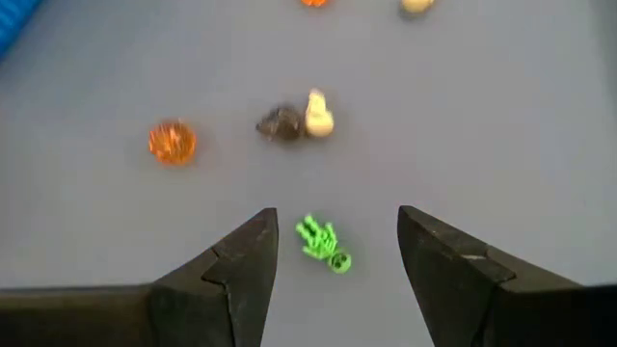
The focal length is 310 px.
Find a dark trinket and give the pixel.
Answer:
[278, 123]

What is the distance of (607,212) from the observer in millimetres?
183

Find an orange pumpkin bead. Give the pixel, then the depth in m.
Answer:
(172, 141), 0.163 m

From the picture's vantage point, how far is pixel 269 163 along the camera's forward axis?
6.81 inches

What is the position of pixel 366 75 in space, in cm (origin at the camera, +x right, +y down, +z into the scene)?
(3.5, -5.7, 18.1)

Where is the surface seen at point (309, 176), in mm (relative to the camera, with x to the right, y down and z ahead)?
(2, 2, 174)

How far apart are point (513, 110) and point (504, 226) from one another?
69 millimetres

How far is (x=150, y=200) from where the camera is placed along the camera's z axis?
0.548 feet

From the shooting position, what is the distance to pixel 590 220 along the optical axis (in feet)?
0.596

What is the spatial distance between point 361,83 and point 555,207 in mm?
135

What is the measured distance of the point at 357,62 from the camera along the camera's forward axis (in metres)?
0.182

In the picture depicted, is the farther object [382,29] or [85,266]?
[382,29]

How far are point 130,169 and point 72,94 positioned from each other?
53 millimetres

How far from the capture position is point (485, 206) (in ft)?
0.585

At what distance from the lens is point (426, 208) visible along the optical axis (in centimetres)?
17.6

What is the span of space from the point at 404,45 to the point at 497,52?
0.058 m

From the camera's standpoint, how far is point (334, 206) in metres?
0.173
